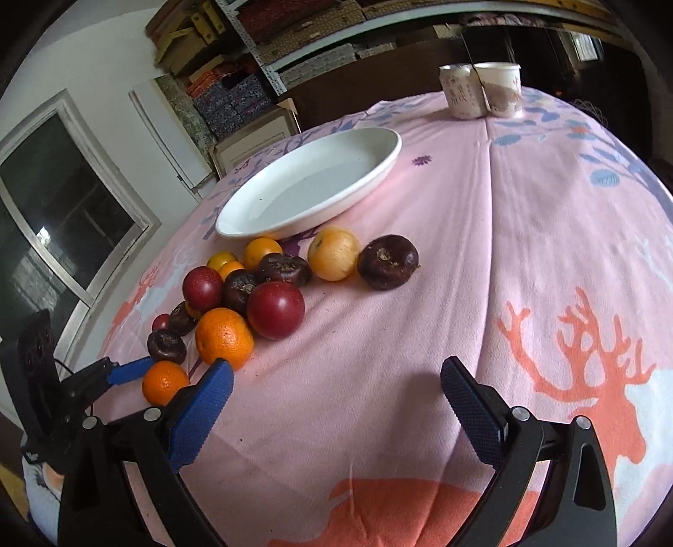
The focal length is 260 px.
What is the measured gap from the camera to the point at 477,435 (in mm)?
70

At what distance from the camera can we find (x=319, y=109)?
1033 mm

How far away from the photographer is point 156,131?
101.7 cm

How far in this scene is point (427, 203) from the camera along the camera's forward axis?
20.9 centimetres

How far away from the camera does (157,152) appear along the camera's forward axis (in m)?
1.07

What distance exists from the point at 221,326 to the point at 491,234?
0.644ft

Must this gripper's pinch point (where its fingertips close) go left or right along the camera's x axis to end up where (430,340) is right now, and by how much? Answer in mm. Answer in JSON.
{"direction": "right", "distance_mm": 49}

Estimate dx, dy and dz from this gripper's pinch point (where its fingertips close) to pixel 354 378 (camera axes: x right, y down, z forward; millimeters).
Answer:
(8, 14, 9)

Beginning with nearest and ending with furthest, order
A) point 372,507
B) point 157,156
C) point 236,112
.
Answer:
point 372,507
point 157,156
point 236,112

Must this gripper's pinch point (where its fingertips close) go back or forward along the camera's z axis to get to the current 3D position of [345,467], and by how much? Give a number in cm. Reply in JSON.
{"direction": "back", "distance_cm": 2.4}

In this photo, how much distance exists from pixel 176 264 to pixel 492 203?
1.512ft

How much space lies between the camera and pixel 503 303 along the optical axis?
12.3 cm

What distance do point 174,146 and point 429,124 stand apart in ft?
4.91

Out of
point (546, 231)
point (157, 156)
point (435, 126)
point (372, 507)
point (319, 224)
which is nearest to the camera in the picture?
point (372, 507)

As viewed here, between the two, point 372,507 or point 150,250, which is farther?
point 150,250

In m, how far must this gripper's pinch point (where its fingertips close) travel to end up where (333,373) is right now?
0.02

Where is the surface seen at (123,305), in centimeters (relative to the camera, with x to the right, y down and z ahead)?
(-44.8, 3.9, 40.3)

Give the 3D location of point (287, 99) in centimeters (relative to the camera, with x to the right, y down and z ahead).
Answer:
(-24.8, -90.8, 100.2)

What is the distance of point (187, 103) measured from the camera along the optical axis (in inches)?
44.76

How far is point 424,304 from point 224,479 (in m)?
0.17

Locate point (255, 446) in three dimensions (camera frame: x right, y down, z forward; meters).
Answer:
(-0.051, 0.097, 0.131)

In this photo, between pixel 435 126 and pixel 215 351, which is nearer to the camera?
pixel 215 351

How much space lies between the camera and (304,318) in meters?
0.19

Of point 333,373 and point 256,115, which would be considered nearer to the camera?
point 333,373

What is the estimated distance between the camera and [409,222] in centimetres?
20.5

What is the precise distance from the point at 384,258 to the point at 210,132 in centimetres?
177.8

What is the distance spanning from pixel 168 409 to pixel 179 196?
157.8 cm
